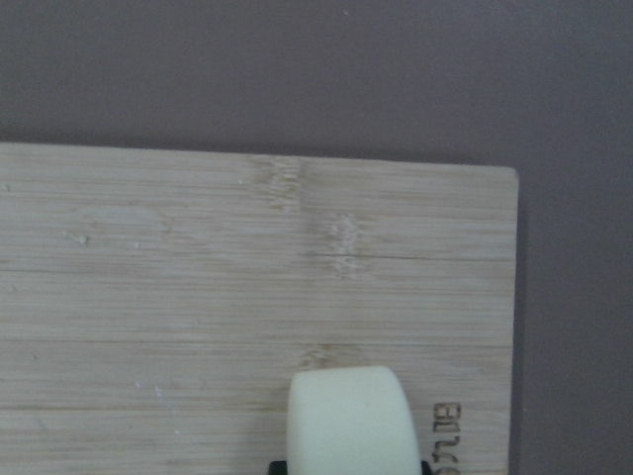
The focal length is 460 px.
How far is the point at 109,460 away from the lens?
150mm

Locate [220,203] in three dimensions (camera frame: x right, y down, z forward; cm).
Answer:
(-3.2, -1.2, 15.4)

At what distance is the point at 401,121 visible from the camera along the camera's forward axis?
176 mm

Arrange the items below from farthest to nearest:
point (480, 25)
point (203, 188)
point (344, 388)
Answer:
point (480, 25) > point (203, 188) > point (344, 388)

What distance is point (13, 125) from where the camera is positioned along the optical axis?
0.163m

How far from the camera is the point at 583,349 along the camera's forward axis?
0.600 ft

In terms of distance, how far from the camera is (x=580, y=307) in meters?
0.183

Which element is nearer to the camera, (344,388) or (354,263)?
(344,388)

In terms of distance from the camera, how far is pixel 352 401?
0.421ft

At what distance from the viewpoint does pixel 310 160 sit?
0.517ft

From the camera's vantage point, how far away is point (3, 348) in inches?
5.78

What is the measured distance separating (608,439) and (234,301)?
16.0 cm

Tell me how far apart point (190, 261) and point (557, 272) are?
0.140m

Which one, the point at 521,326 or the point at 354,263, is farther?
the point at 521,326

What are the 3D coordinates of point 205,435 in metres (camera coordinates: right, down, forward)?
(-0.037, 0.065, 0.153)

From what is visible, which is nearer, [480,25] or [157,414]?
[157,414]

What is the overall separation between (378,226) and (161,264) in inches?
2.91

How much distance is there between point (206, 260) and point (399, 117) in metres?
0.090

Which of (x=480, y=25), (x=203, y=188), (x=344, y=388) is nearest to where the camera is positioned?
(x=344, y=388)

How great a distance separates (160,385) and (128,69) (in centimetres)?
11.2

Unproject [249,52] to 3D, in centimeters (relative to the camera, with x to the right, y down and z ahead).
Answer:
(-2.5, -7.0, 17.1)

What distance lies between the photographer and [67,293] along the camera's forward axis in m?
0.149

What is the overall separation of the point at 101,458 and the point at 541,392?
16.2 centimetres
